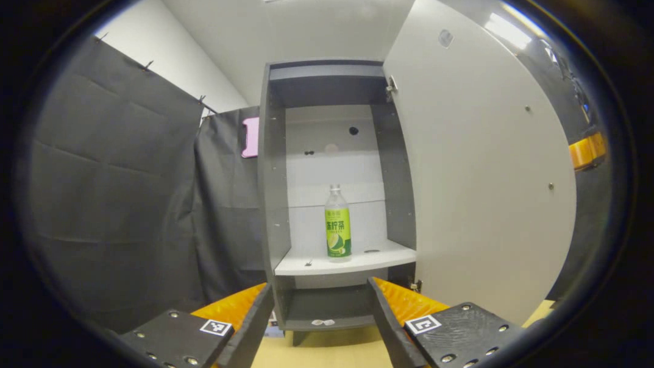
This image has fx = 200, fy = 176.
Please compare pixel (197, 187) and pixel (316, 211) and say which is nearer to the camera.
pixel (316, 211)

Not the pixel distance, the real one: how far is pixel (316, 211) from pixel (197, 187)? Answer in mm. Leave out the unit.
806

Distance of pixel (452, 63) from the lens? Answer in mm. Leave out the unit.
200

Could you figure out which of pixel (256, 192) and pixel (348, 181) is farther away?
pixel (256, 192)

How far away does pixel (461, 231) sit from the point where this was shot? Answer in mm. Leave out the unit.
248

